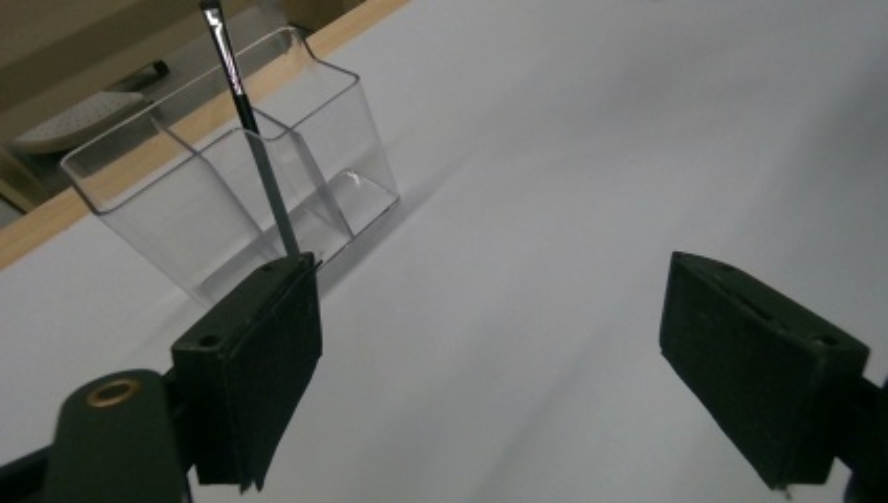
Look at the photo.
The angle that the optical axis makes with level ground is 51 degrees.
